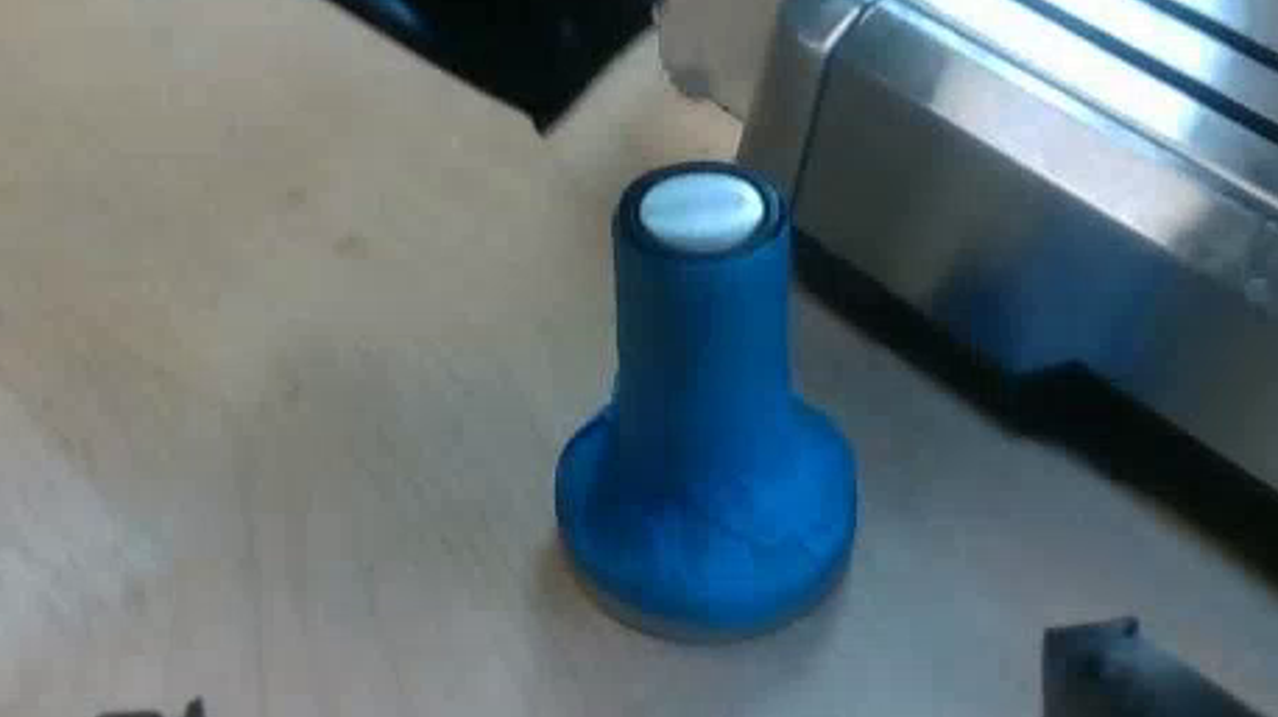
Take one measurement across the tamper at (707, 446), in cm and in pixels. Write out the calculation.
Real size ~ 7.4 cm
Edge pixels: (707, 163), (707, 631)
Size in the image = 631 - 163 = 468 px
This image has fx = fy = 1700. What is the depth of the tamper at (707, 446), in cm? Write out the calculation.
Distance = focal length * real size / size in the image = 1700 * 7.4 / 468 = 26.9 cm
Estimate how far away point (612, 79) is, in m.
0.39
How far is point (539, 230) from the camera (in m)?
0.35
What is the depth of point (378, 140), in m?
0.38
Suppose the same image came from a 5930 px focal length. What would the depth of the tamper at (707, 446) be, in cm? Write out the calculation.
Distance = focal length * real size / size in the image = 5930 * 7.4 / 468 = 93.8 cm
